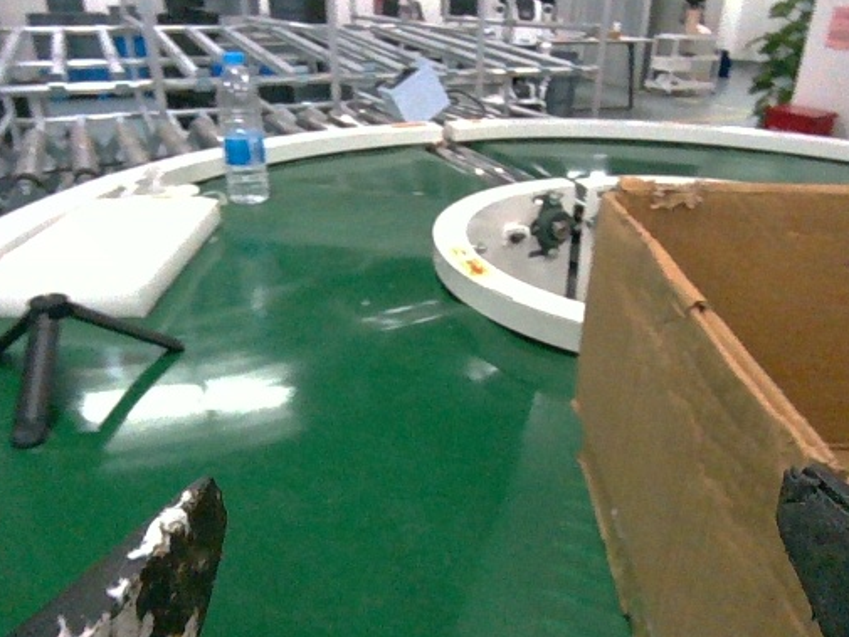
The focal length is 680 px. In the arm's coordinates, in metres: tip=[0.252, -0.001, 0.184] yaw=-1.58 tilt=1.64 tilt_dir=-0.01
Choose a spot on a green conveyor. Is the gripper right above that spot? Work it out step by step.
Green conveyor: pixel (335, 429)
Going straight down, the gripper lands: below the image
Gap right in the image ~ -0.093 m
Gap up in the image ~ 0.366 m
Image right, in the arm's axes = (cos(yaw), sin(yaw)) = (cos(-1.58), sin(-1.58)) = (-0.009, -1.000)
Image up, in the arm's axes = (-sin(yaw), cos(yaw)) = (1.000, -0.009)
Move = gap right * image right + gap up * image up = -0.093 * (-0.009, -1.000) + 0.366 * (1.000, -0.009) = (0.367, 0.090) m
New position = tip + move = (0.252, -0.001) + (0.367, 0.090) = (0.619, 0.089) m
Length of the move = sqrt(0.367**2 + 0.090**2) = 0.378 m
Lined up (within 0.02 m)? 0.378 >= 0.02, so no
